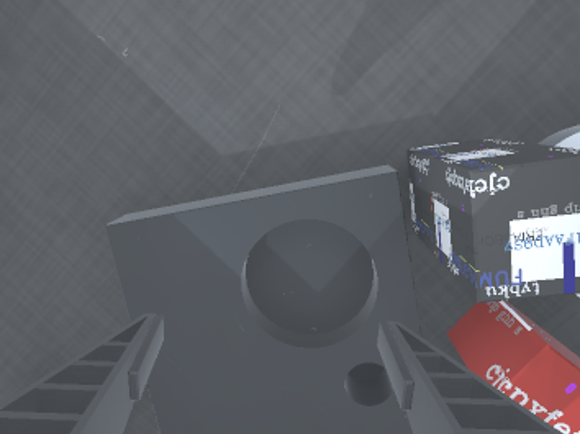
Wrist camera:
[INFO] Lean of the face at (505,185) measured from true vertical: 90°
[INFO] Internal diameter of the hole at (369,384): 2 cm
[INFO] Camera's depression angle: 78°
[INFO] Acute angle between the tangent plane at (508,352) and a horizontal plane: 90°
